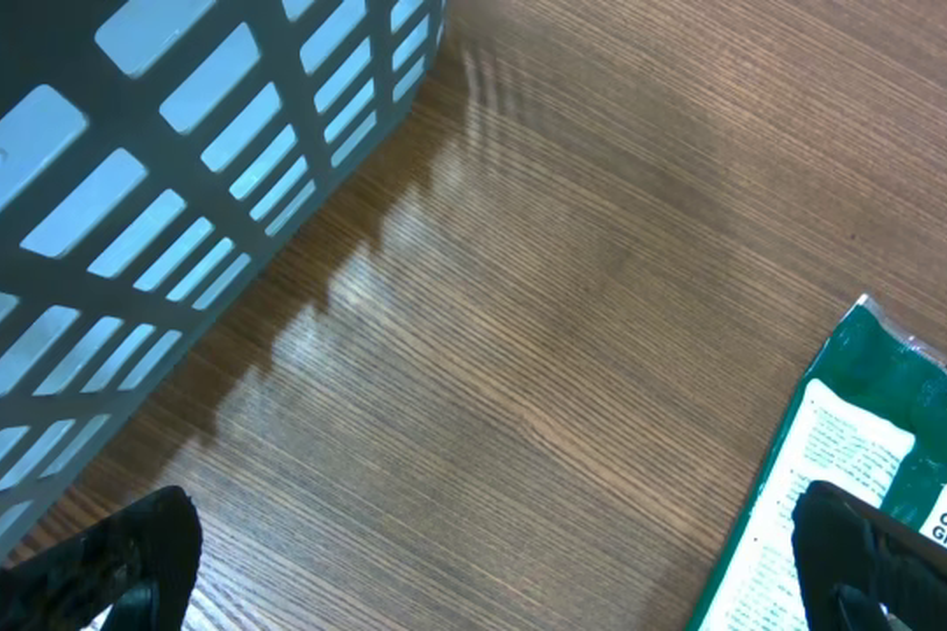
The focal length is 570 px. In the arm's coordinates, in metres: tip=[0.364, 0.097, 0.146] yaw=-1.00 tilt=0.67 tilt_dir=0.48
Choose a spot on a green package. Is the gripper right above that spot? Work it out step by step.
Green package: pixel (900, 430)
Where the gripper would land: (470, 468)
Gap right in the picture ≈ 0.194 m
Gap up in the picture ≈ 0.018 m
Picture right, in the arm's axes = (cos(yaw), sin(yaw)) = (cos(-1.00), sin(-1.00)) = (0.540, -0.841)
Picture up, in the arm's axes = (-sin(yaw), cos(yaw)) = (0.841, 0.540)
Move = gap right · picture right + gap up · picture up = 0.194 · (0.540, -0.841) + 0.018 · (0.841, 0.540) = (0.120, -0.153) m
New position = tip + move = (0.364, 0.097) + (0.120, -0.153) = (0.484, -0.056) m
Distance to move = √(0.120² + (-0.153)²) = 0.194 m
Lined up (within 0.02 m)? 0.194 ≥ 0.02, so no
